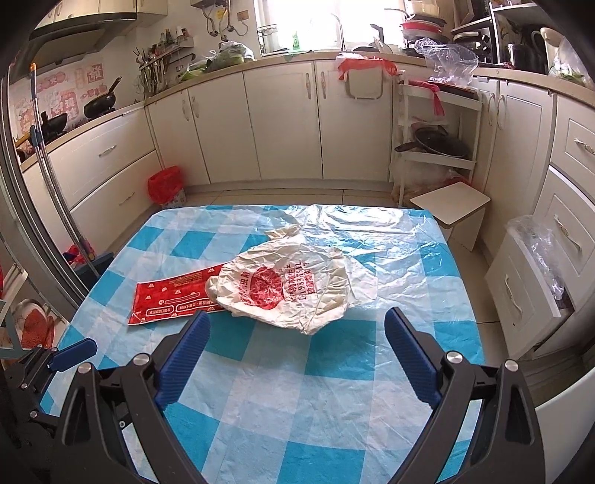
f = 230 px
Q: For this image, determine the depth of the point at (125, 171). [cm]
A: 102.8 centimeters.
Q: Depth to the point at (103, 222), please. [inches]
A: 36.5 inches.
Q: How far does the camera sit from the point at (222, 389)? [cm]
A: 15.3 centimeters.
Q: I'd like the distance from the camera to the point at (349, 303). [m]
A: 0.183 meters.
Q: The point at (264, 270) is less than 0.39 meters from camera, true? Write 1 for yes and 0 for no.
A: 1
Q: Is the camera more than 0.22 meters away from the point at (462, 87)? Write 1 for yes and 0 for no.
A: 1
